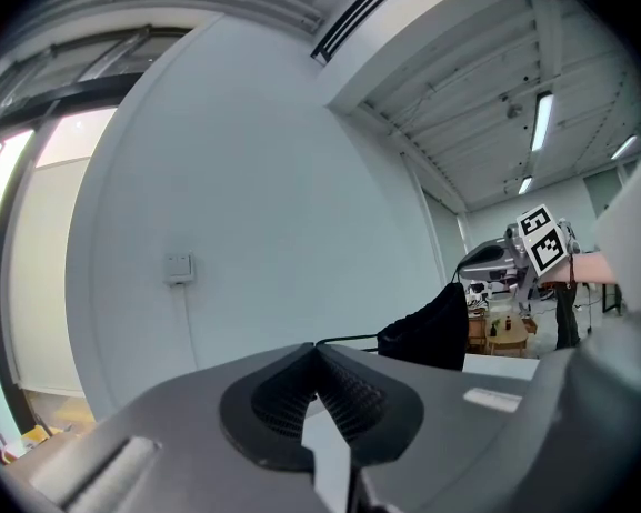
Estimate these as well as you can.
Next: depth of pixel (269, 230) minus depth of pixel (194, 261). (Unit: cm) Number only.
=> 15.9
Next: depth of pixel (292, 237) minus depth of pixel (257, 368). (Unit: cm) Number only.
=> 56.2
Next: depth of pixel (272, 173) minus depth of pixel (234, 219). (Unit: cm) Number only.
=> 12.2
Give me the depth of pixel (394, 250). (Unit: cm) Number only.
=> 103.9
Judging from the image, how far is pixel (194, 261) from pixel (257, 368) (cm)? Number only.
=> 49.5
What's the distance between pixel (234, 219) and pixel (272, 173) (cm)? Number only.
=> 26.7
